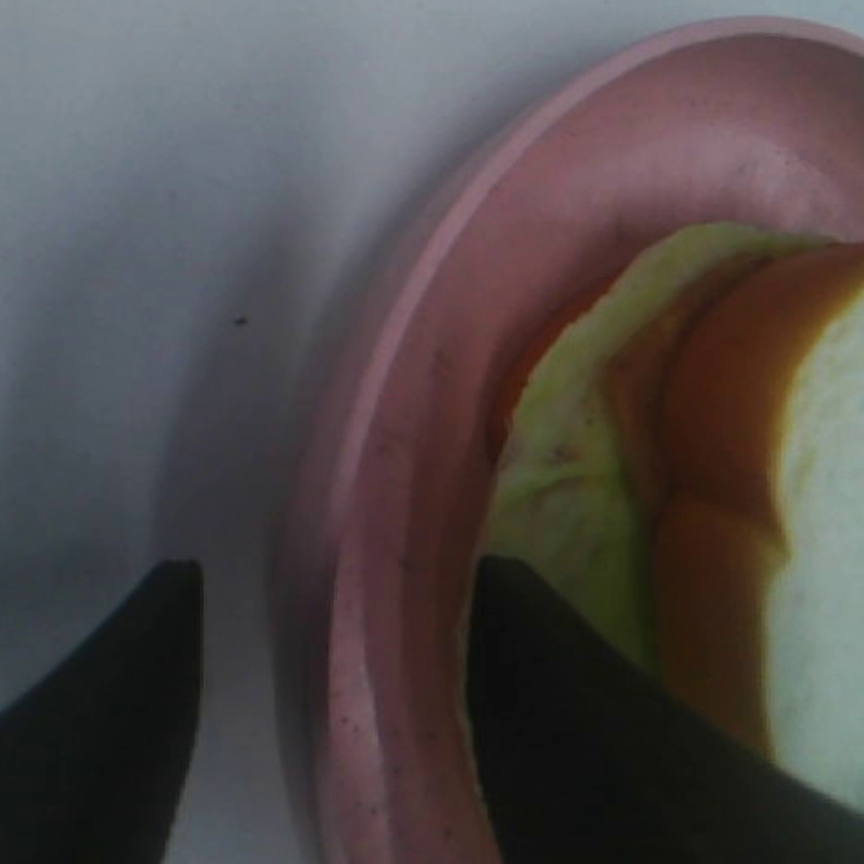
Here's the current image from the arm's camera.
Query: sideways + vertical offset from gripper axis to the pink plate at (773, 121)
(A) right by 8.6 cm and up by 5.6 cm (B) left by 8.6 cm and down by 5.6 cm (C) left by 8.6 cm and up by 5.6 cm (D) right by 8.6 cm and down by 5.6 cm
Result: A
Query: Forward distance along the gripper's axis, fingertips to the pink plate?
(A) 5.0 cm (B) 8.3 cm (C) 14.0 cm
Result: B
